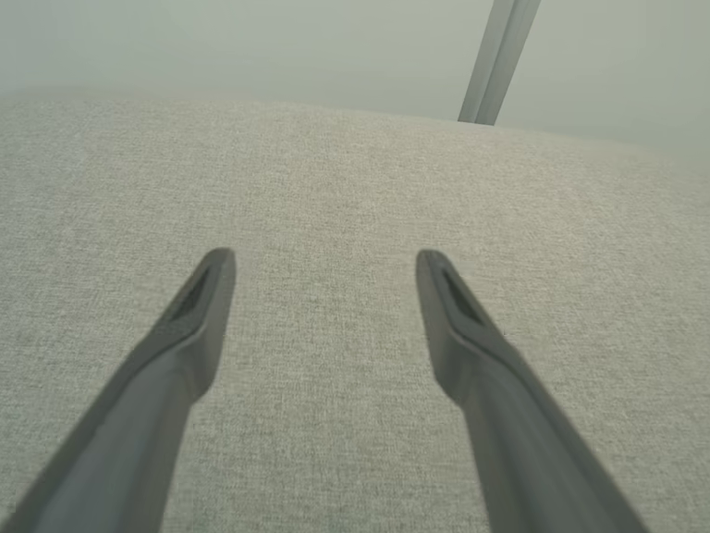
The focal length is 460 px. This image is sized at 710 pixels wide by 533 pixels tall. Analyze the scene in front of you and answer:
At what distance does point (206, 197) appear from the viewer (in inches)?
10.63

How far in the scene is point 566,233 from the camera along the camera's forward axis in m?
0.303

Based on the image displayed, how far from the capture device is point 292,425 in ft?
0.584

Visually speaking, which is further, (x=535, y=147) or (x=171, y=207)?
(x=535, y=147)

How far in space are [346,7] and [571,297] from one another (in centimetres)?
55.0

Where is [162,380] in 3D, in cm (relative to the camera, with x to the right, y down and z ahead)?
(-3.2, 1.9, 7.5)

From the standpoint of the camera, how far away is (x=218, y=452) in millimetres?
166

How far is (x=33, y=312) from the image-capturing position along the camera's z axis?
18.9 cm

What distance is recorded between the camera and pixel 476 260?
26.7 centimetres

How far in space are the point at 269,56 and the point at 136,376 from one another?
67.8cm

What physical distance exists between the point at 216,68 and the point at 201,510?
0.652 meters

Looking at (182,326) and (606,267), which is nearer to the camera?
(182,326)

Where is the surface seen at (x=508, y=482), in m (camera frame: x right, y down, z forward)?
(0.023, 0.032, 0.070)

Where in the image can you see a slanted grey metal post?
(515, 22)

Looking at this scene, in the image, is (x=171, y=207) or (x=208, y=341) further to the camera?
(x=171, y=207)

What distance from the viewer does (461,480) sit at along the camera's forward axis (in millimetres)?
177

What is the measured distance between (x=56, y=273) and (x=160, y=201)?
0.243ft

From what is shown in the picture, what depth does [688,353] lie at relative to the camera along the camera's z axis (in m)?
0.242
